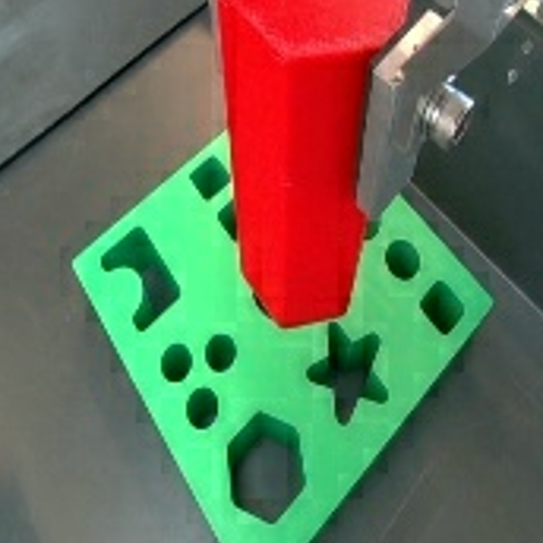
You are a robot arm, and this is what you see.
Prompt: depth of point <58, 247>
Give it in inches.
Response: About 17.4 in from the camera.

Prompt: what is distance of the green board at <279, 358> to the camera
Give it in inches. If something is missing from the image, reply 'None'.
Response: Depth: 13.8 in.

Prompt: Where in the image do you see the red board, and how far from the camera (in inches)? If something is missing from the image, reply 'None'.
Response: None

